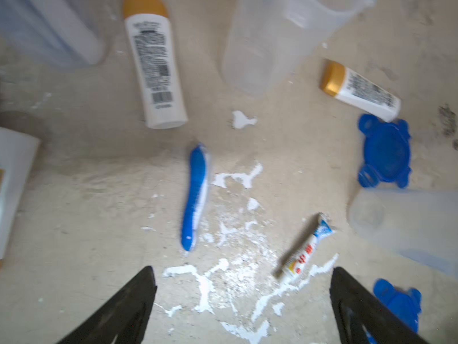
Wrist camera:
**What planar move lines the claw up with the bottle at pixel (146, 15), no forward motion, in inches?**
3.7 to the left / 5.1 up

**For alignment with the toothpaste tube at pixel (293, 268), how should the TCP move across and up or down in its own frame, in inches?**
2.4 to the right / 4.6 down

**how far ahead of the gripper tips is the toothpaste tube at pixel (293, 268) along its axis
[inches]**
3.8

